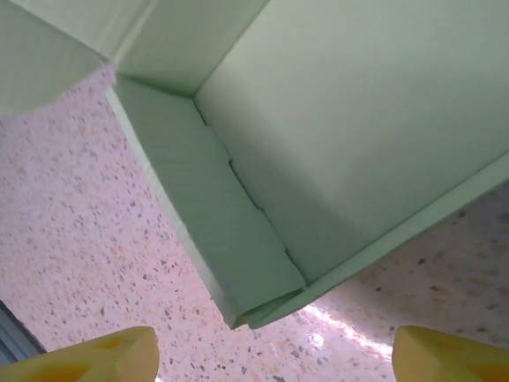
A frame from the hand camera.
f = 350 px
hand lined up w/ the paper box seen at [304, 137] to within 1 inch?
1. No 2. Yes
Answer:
1
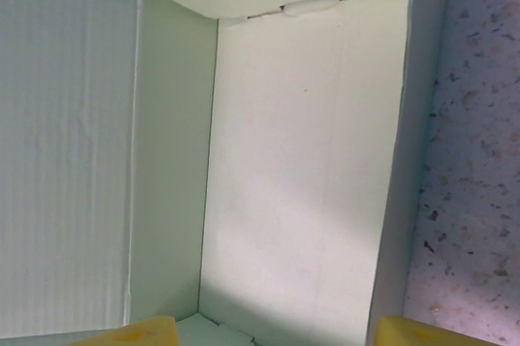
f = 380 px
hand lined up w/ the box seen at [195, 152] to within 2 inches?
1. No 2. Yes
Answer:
2
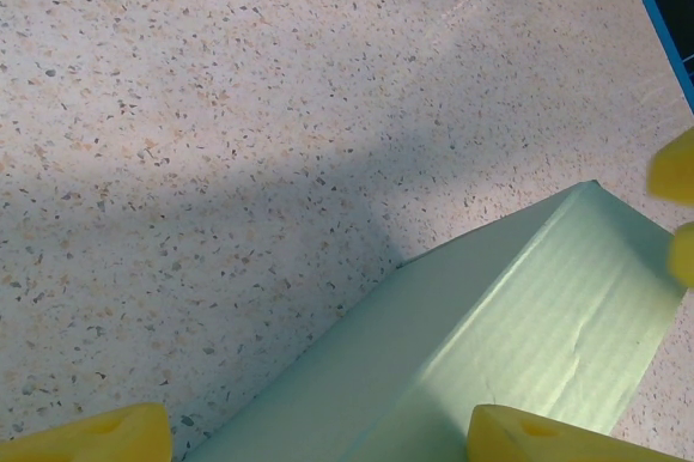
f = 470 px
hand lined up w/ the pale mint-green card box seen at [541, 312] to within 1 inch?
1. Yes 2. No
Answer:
2
